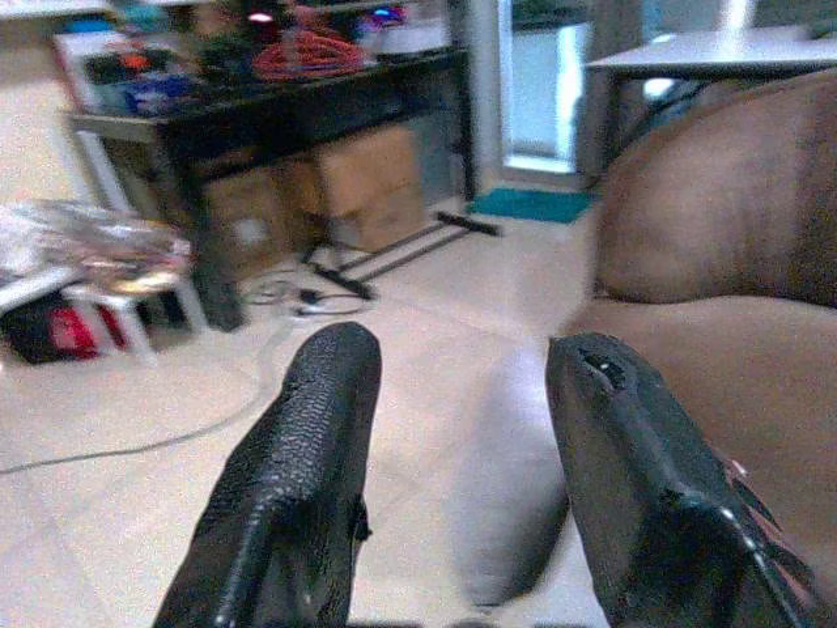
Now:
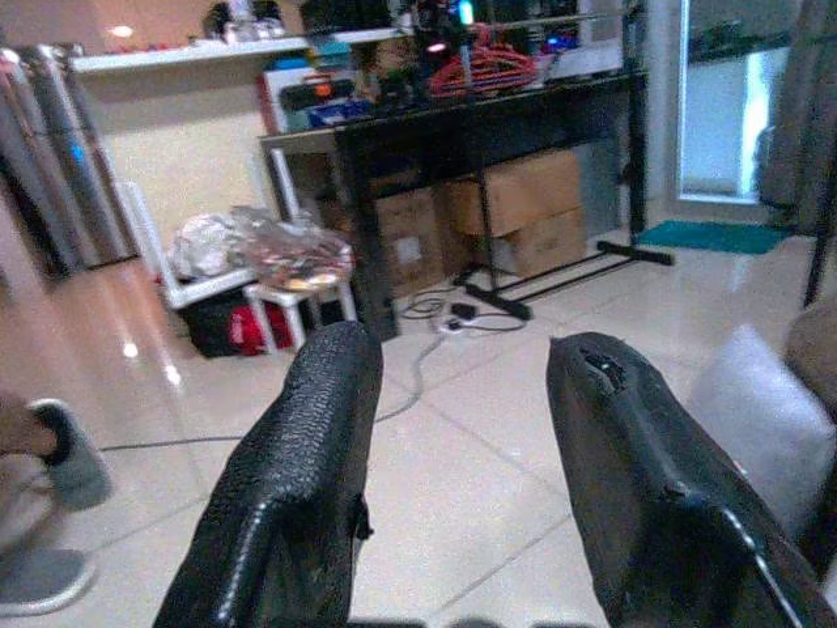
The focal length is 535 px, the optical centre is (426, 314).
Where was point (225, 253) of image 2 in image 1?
[35, 249]
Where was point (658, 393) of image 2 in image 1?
on the gripper
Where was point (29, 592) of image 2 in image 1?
out of view
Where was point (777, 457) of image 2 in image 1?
[541, 462]
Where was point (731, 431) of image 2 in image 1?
[513, 440]
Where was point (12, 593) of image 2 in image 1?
out of view
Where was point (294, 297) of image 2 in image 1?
[127, 301]
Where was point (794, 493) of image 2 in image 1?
[554, 485]
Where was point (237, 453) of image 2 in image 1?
on the gripper
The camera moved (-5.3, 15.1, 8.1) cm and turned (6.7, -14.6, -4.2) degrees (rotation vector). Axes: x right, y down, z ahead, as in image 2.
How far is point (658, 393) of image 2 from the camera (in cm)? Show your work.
Same point in image 1: it moves with the camera, so can't triangulate
Depth by eye ≈ 7.2 cm
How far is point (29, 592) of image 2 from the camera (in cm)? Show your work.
Same point in image 1: out of view, so can't triangulate
Depth by eye ≈ 93.5 cm
